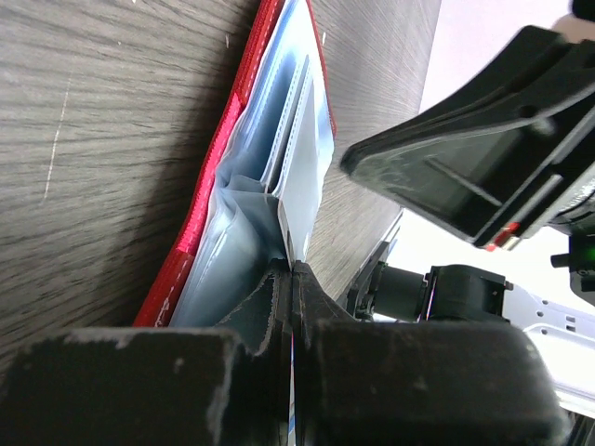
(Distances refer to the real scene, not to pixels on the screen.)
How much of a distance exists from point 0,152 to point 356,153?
125 mm

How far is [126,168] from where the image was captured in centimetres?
8.1

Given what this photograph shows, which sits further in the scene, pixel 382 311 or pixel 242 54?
pixel 382 311

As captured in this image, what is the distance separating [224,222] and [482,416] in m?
0.084

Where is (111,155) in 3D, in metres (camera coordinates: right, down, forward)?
(-0.040, -0.015, 0.077)

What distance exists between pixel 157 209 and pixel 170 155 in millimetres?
14

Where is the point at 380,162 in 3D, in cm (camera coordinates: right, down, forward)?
(3.5, -2.7, 15.6)

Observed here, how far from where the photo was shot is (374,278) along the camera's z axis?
437 mm

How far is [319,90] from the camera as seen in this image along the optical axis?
0.457 feet

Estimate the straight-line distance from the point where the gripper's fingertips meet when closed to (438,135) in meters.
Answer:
0.085

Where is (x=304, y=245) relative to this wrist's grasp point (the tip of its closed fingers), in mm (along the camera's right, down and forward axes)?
(6, -9, 4)

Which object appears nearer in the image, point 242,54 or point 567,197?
point 242,54

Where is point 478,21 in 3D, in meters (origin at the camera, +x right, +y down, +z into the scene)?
(0.293, -0.331, 0.587)

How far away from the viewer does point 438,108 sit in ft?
0.567

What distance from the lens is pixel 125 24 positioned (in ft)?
0.240

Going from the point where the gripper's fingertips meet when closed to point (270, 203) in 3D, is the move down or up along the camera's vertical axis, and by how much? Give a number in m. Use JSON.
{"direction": "up", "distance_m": 0.024}

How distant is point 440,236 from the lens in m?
0.712

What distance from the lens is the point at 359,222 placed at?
345 millimetres

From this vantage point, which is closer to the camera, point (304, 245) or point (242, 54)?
point (242, 54)

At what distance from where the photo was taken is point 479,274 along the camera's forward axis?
1.337 feet

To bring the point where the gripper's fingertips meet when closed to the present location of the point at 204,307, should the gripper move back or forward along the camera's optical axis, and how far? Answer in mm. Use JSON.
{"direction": "back", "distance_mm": 48}

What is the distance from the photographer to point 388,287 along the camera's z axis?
432mm

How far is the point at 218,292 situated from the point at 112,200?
4.0 cm

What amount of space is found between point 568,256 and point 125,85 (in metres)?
0.291

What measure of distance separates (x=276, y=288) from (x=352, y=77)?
0.545 feet

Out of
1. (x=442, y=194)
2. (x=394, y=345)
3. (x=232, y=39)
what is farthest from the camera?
(x=442, y=194)

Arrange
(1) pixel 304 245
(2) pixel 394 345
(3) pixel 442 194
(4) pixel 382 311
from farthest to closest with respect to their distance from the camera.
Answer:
(4) pixel 382 311
(3) pixel 442 194
(1) pixel 304 245
(2) pixel 394 345
